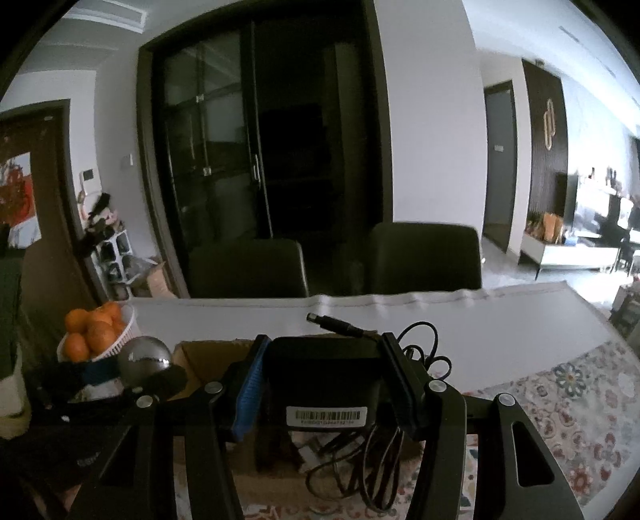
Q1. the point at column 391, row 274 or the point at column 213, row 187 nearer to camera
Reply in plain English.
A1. Going with the point at column 391, row 274.

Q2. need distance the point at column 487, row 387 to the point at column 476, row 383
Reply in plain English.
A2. roughly 2.1 centimetres

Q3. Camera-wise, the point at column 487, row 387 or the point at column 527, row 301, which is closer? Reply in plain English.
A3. the point at column 487, row 387

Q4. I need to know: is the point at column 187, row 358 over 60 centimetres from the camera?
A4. no

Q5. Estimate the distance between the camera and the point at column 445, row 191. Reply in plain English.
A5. I'd say 121.4 centimetres.

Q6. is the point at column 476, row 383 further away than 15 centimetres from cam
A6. yes

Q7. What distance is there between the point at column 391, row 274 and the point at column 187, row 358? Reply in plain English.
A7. They're about 61.7 centimetres apart.

